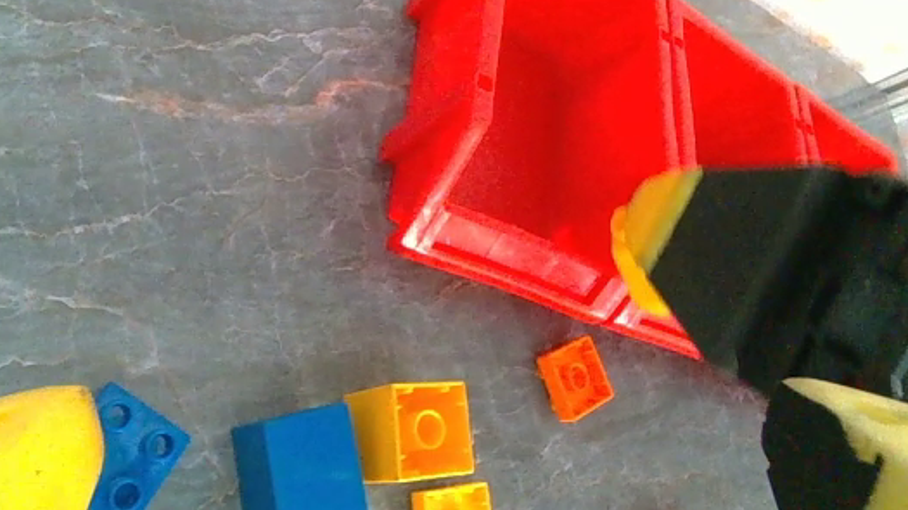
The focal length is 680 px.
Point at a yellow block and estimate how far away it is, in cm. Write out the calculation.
Position in the image: (412, 429)
Edge pixels: (404, 383), (417, 481)
Size in the image = √((417 - 404)² + (481 - 383)²) = 99 px
Real size ≈ 3.2 cm
Depth = focal length · real size / size in the image = 680 · 3.2 / 99 = 22.0 cm
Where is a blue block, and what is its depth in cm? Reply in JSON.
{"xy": [298, 478], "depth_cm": 21.8}
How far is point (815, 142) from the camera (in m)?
0.41
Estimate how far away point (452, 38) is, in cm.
31.6
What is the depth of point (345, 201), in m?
0.30
